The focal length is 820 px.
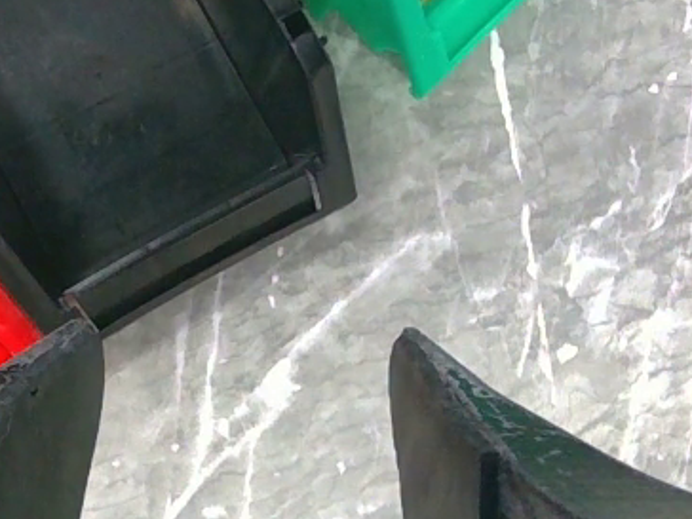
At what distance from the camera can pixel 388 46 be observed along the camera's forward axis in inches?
12.56

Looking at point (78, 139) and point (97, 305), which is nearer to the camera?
point (97, 305)

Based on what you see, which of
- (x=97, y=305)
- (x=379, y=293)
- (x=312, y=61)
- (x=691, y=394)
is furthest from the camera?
(x=691, y=394)

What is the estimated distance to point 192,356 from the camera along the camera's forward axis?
1.035 ft

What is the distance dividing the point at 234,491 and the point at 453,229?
0.137 m

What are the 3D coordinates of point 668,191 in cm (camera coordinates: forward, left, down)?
(36.6, -13.8, -3.0)

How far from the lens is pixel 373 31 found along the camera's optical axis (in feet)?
1.034

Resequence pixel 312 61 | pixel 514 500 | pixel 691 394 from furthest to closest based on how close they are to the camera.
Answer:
pixel 691 394
pixel 312 61
pixel 514 500

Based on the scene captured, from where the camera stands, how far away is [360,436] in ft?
1.079

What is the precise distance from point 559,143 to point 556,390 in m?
0.104

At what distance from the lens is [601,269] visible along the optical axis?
0.356 meters

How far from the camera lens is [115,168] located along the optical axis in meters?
0.311

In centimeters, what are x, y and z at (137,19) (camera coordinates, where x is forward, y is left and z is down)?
(31.6, 8.2, -9.4)

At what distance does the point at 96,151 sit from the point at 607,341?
224 mm

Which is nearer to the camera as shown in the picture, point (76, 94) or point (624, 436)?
point (76, 94)

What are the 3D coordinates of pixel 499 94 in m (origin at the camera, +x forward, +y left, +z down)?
(0.350, -0.064, -0.070)

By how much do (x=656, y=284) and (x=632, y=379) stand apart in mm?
42

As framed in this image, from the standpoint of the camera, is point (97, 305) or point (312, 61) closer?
point (312, 61)

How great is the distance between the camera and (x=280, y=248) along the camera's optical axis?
12.82 inches

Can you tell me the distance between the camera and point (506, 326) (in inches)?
13.60

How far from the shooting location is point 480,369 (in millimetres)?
342

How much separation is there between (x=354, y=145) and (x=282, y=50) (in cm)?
8.2

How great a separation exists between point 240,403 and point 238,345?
23mm
